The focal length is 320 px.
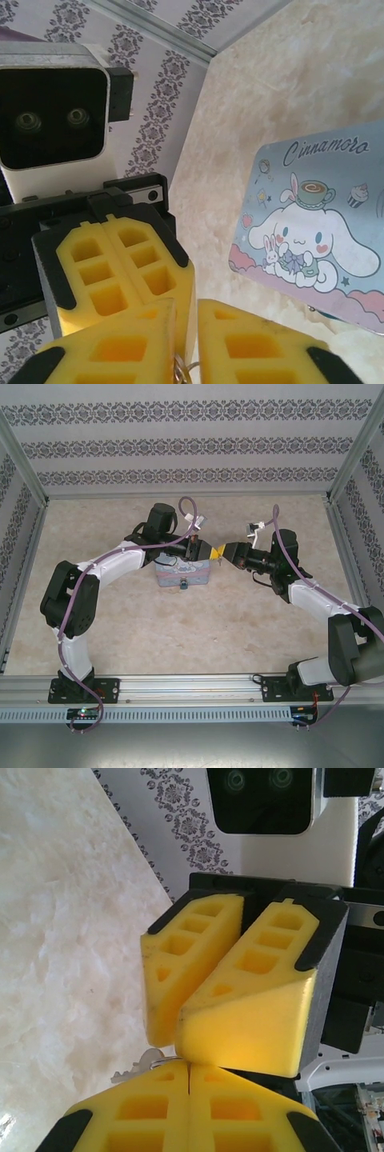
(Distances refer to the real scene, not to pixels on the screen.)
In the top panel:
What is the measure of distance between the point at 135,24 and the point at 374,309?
787 mm

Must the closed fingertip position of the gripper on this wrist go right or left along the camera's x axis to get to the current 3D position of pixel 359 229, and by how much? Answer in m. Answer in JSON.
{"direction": "right", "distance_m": 0.105}

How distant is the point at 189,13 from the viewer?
2.309ft

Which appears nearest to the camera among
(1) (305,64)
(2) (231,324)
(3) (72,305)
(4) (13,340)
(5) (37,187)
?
(2) (231,324)

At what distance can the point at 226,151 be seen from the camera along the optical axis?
556 millimetres

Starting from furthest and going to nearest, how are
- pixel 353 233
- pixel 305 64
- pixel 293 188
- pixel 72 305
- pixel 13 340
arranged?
pixel 13 340 > pixel 305 64 > pixel 293 188 > pixel 353 233 > pixel 72 305

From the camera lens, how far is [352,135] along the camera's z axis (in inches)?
8.73

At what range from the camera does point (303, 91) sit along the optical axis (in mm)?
412

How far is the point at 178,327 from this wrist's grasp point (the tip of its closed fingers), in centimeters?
1.0

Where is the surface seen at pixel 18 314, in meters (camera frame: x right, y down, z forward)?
(-0.083, 0.059, 0.147)

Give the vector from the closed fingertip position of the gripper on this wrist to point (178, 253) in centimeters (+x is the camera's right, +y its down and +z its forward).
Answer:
(-0.4, -1.2, 2.9)

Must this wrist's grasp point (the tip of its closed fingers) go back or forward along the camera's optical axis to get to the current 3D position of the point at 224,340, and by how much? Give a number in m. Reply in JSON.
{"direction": "back", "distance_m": 0.025}

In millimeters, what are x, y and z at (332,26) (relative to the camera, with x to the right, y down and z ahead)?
(178, -209, 399)

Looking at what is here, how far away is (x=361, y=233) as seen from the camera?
193 millimetres

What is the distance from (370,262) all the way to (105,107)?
6.56 inches

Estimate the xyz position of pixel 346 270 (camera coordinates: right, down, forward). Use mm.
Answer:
(95, 49, 194)

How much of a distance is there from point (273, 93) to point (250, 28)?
10.22 inches

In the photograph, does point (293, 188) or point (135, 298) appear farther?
point (293, 188)

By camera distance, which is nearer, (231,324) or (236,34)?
(231,324)

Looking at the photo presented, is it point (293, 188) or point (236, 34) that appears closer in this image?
point (293, 188)

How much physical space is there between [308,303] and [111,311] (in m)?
0.154

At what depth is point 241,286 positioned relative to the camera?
401mm

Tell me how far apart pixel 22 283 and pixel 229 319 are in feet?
0.352

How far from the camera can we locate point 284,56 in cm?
48.2

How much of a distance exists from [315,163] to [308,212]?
0.129ft

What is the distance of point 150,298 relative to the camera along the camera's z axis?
105 mm

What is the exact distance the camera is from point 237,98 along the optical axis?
585 mm
